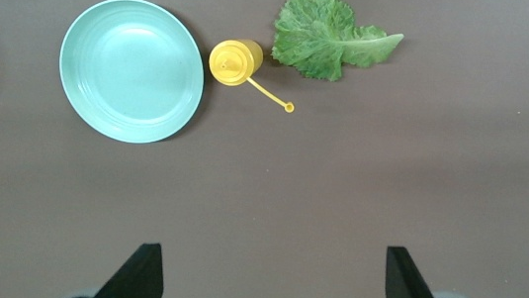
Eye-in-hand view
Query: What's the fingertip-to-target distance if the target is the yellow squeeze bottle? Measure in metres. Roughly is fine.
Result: 0.27
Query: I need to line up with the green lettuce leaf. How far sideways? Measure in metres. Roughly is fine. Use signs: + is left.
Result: -0.04
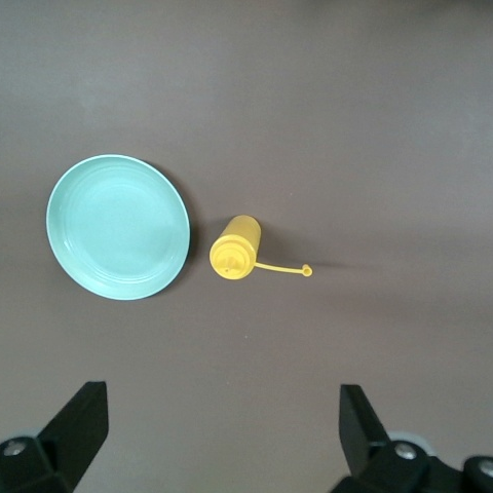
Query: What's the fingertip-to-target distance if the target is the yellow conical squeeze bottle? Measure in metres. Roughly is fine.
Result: 0.24
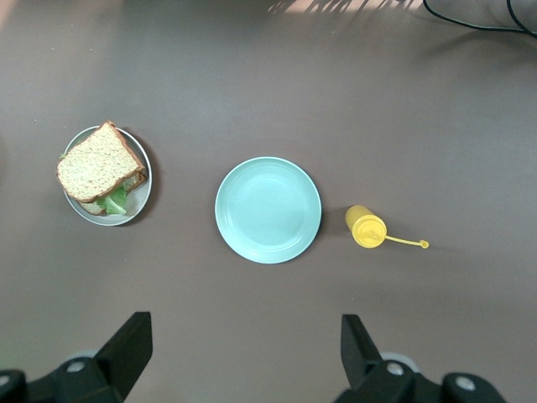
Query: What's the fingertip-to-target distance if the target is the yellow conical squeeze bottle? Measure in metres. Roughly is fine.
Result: 0.33
